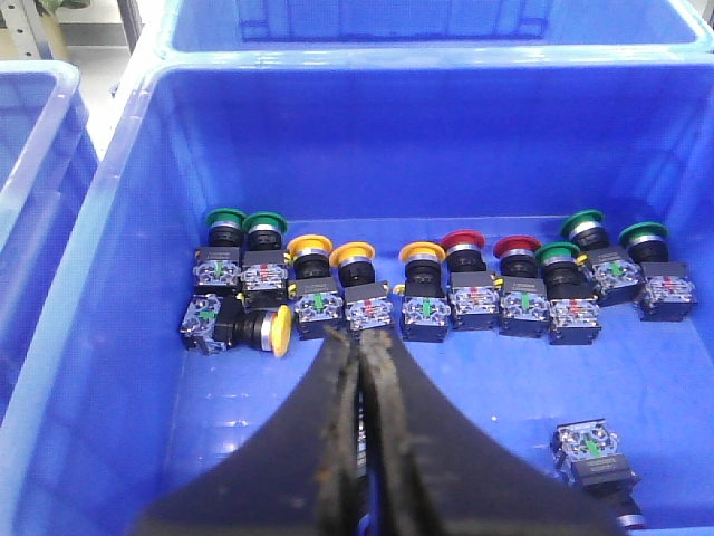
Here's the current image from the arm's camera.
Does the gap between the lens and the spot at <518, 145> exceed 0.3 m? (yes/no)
Yes

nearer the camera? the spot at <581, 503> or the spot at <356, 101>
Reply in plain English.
Comparing the spot at <581, 503> and the spot at <356, 101>, the smaller distance from the camera belongs to the spot at <581, 503>.

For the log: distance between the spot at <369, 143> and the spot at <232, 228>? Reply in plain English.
Straight-line distance, the spot at <369, 143> to the spot at <232, 228>: 0.131 m.

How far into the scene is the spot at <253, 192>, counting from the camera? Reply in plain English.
The camera is separated from the spot at <253, 192> by 0.466 m.

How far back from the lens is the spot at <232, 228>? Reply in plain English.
Measured from the camera, the spot at <232, 228> is 0.451 m away.

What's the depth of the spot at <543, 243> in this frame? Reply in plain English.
Measured from the camera, the spot at <543, 243> is 0.489 m away.

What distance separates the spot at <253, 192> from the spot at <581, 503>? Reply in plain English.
Measured in 3D, the distance from the spot at <253, 192> to the spot at <581, 503> is 0.431 m.

